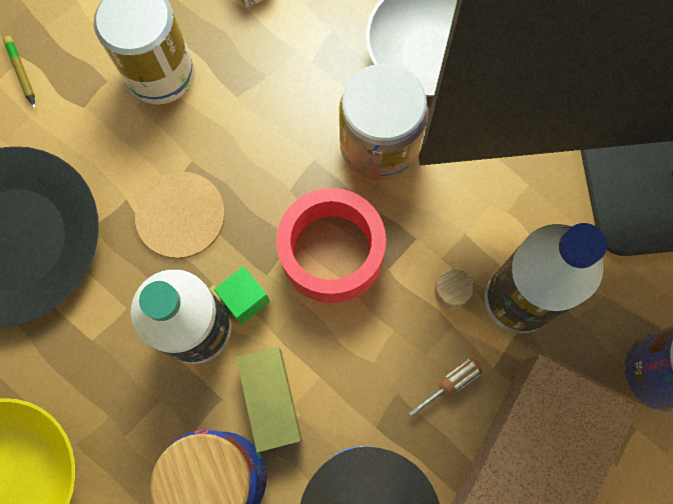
<question>Estimate the distance from the camera to the bottle at pixel 546,276.
A. 85.6 cm
B. 55.1 cm
C. 133.0 cm
D. 206.6 cm</question>
<answer>B.</answer>
<question>Estimate the distance from the camera to the pen at pixel 19,69.
A. 77.6 cm
B. 137.8 cm
C. 43.7 cm</question>
<answer>A.</answer>
<question>Estimate the distance from the camera to the coaster at pixel 179,215.
A. 30.3 cm
B. 73.8 cm
C. 47.3 cm</question>
<answer>B.</answer>
<question>Estimate the distance from the camera to the can at pixel 145,48.
A. 15.8 cm
B. 66.9 cm
C. 32.5 cm</question>
<answer>B.</answer>
<question>Estimate the distance from the camera to pixel 273,219.
A. 34.1 cm
B. 73.9 cm</question>
<answer>B.</answer>
<question>Estimate the distance from the camera to pixel 333,19.
A. 245.4 cm
B. 139.7 cm
C. 79.6 cm
D. 431.0 cm</question>
<answer>C.</answer>
